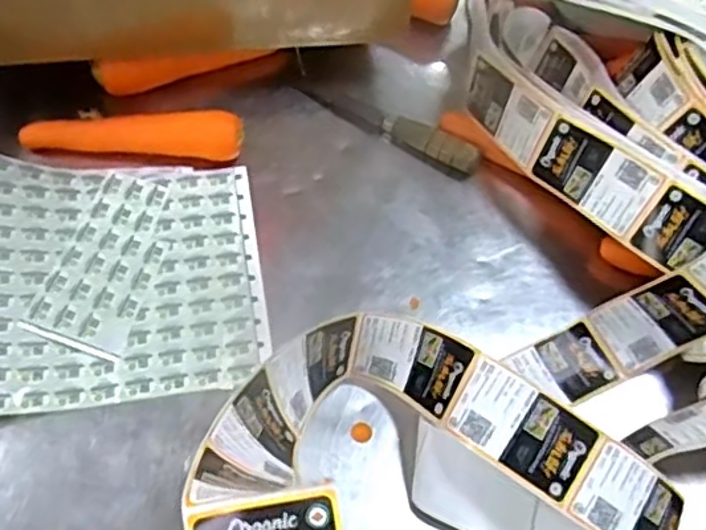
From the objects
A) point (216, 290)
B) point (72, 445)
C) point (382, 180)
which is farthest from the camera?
point (382, 180)

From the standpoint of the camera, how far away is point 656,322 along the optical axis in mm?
602

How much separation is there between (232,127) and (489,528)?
39.7cm

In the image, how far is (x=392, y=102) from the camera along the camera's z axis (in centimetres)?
74.1

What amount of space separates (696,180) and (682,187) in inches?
0.41

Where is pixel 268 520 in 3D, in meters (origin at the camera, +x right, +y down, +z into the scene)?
(-0.034, 0.103, 0.301)

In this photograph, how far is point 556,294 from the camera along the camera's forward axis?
2.169 ft

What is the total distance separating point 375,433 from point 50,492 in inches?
9.80

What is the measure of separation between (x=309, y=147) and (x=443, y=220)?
14.5 cm

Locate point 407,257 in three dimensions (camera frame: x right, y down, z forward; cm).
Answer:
(4.8, -0.6, 65.6)

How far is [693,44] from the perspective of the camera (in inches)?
23.02

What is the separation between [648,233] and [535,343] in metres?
0.128

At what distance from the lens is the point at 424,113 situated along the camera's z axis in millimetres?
739

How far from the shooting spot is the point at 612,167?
0.600 metres

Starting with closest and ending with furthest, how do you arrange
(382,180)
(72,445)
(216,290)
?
(72,445) < (216,290) < (382,180)

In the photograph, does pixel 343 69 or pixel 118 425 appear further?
pixel 343 69

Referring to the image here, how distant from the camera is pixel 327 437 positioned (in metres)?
0.592

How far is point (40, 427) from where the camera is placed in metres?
0.571

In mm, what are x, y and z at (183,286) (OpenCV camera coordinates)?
(-145, 19, 632)

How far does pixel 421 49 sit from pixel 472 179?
0.163m

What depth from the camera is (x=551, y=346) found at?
63.4 cm

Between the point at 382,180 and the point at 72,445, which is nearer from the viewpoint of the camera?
the point at 72,445

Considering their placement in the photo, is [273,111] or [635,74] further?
[273,111]
